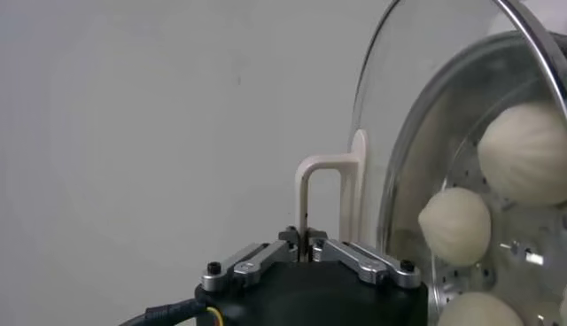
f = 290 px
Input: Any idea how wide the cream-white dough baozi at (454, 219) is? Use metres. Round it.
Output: ~0.06 metres
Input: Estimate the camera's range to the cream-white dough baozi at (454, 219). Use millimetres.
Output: ~277 millimetres
